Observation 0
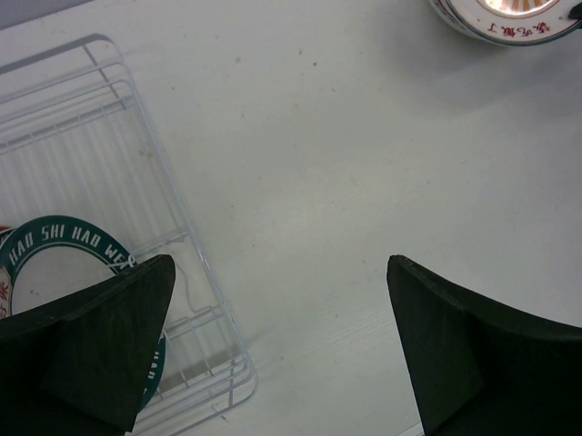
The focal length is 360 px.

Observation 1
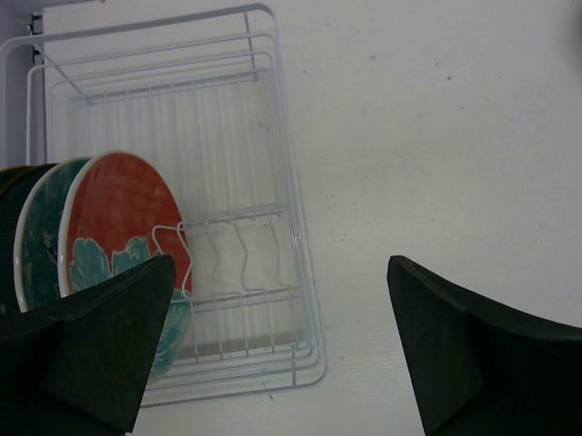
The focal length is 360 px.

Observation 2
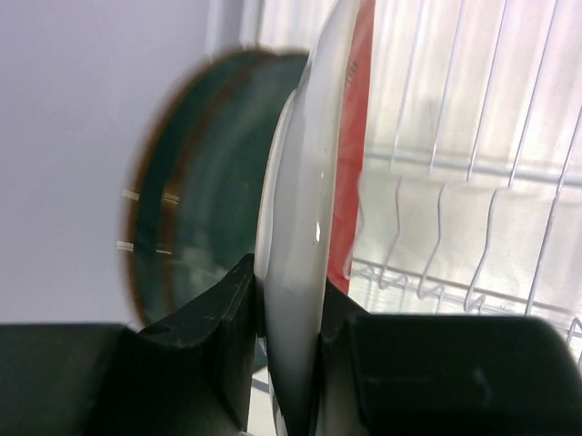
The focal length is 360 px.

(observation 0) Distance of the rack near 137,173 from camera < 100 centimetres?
Yes
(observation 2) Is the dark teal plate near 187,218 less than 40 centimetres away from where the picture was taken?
Yes
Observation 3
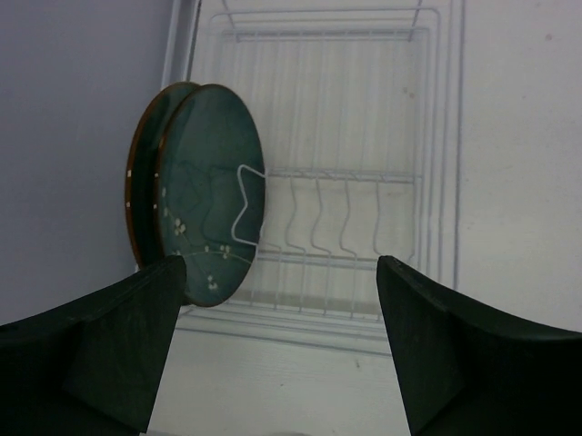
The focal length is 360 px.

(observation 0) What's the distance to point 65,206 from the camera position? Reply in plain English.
Somewhere near 44.1 centimetres.
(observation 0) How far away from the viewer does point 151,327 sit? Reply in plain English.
Looks like 12.7 centimetres.
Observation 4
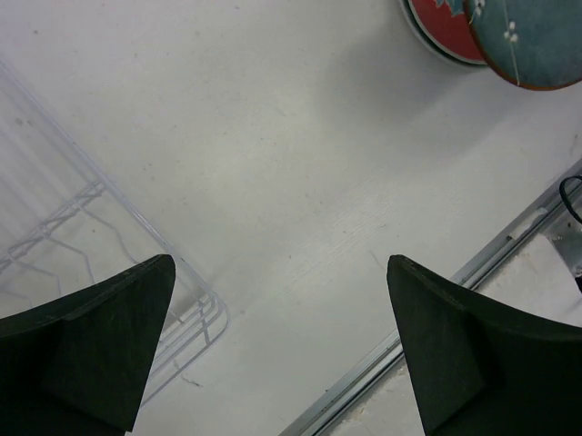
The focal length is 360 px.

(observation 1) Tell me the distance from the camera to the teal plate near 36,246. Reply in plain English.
Roughly 25.8 centimetres.
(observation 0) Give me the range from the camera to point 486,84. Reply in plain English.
Point 486,84 sits about 51.8 centimetres away.
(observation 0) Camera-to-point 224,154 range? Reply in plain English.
Somewhere near 46.9 centimetres.
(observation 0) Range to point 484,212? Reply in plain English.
Around 48.6 centimetres.
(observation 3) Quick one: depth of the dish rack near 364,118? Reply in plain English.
Looks like 45.5 centimetres.
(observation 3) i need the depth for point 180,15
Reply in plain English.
Looks like 51.8 centimetres.
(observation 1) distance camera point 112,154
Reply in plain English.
Around 30.0 centimetres.
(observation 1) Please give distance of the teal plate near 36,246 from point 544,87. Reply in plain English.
Looks like 60.8 centimetres.
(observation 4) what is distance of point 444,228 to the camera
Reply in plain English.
47.6 centimetres or so.
